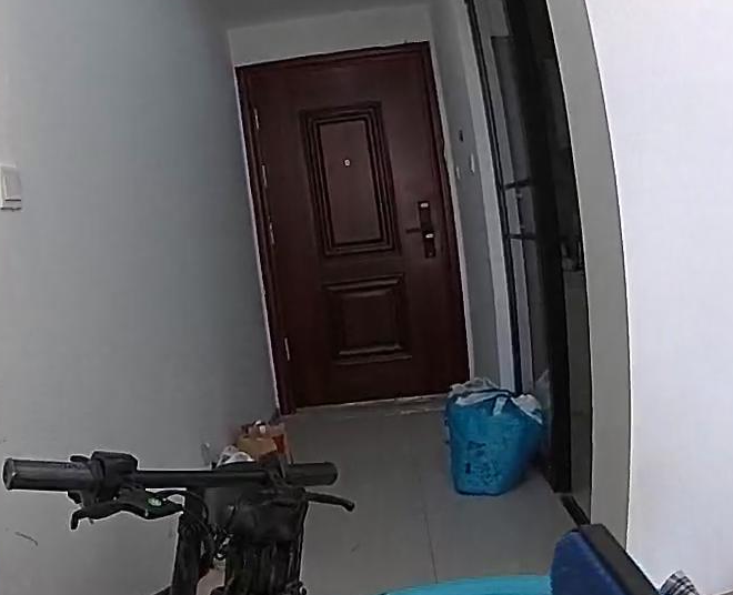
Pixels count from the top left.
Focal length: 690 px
(1) Depth to the spot at (x=500, y=243), please.
Solution: Around 3.22 metres
(2) Depth reading at the spot at (x=79, y=183)?
Solution: Around 1.58 metres
(3) Assess if the spot at (x=295, y=319) is at a larger distance from the camera than the spot at (x=200, y=338).
Solution: Yep
(4) Checking: how far is the spot at (x=1, y=111) from my camera right now?
Solution: Around 1.20 metres
